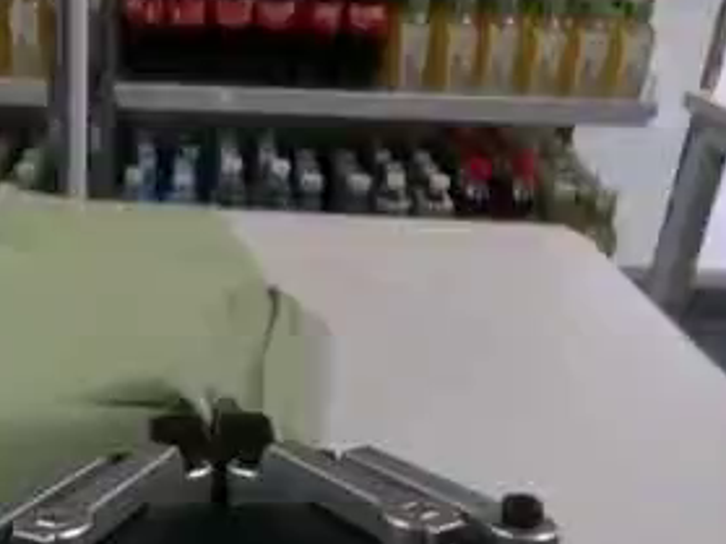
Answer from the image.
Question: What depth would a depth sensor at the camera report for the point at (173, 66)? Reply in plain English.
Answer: The point at (173, 66) sits 138 cm from the camera.

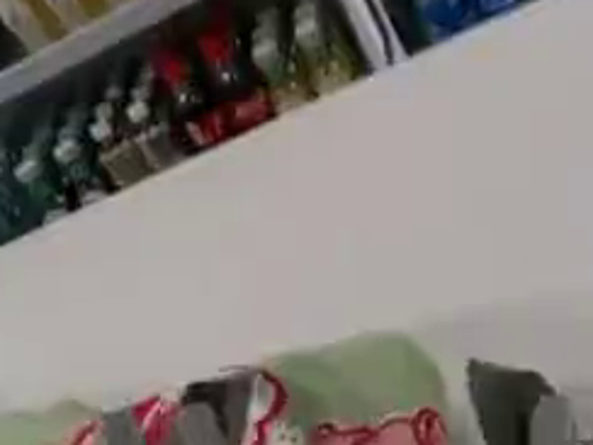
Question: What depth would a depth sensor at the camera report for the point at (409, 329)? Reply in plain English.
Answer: The point at (409, 329) sits 28 cm from the camera.

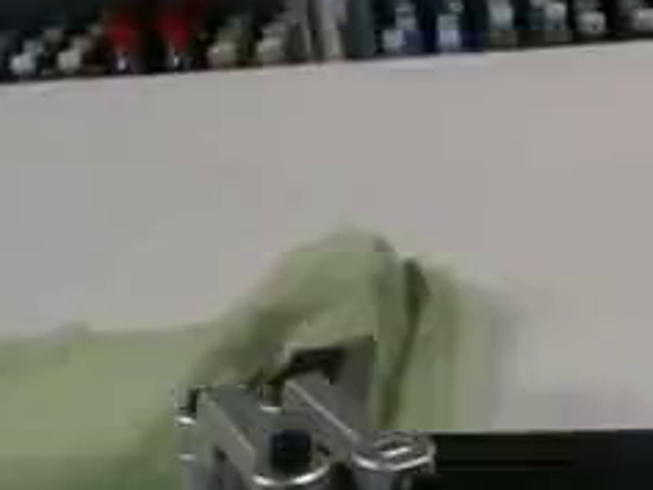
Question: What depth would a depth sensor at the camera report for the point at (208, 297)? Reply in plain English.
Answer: The point at (208, 297) sits 42 cm from the camera.

